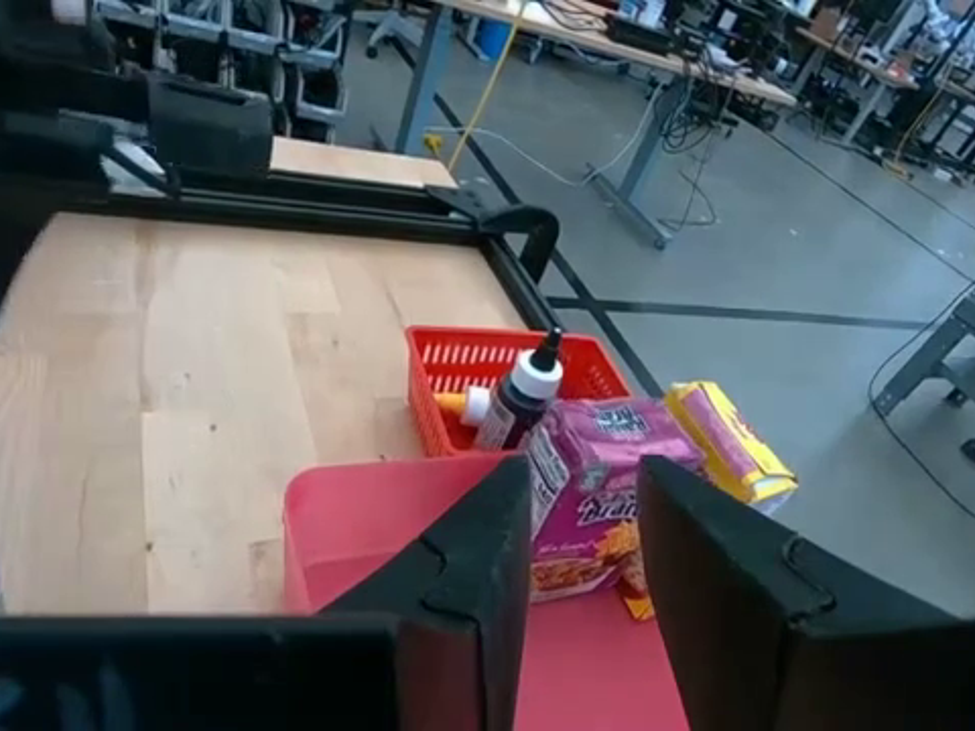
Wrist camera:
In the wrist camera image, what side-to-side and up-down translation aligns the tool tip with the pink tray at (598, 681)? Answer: About 3.2cm to the right and 22.3cm down.
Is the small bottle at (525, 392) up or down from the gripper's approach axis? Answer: Move the gripper down.
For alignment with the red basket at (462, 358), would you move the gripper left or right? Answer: For the red basket at (462, 358), it's left.
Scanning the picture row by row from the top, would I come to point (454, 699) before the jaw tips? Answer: No.
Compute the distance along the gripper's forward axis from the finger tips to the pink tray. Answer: About 17.3cm, forward only.
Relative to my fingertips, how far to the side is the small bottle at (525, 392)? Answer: About 0.7cm to the left, I think.
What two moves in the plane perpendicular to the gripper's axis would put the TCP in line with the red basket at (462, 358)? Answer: Go 4.9cm to the left and 9.8cm down.
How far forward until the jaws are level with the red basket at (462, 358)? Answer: I'd say 33.2cm.
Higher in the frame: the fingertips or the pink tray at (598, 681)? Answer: The fingertips are higher in the frame.
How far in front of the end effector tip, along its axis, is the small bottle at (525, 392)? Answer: 25.0cm forward.
